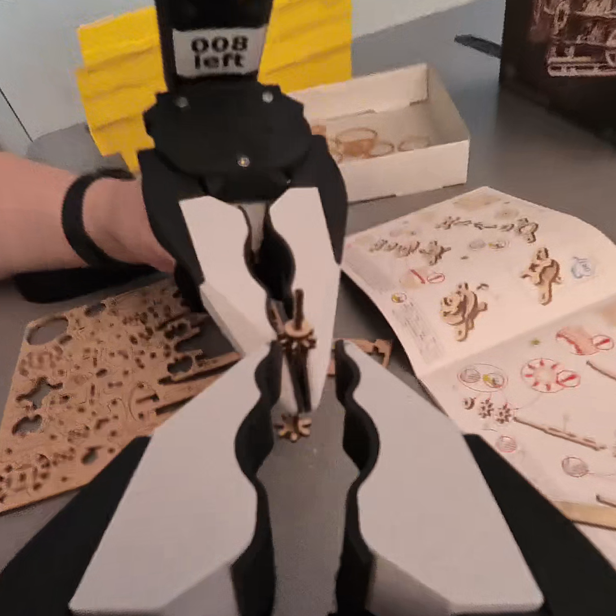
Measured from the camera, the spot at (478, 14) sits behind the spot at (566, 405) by 505mm.
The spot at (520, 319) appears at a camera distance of 255mm.
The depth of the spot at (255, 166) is 218mm.
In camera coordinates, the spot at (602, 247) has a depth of 273mm.
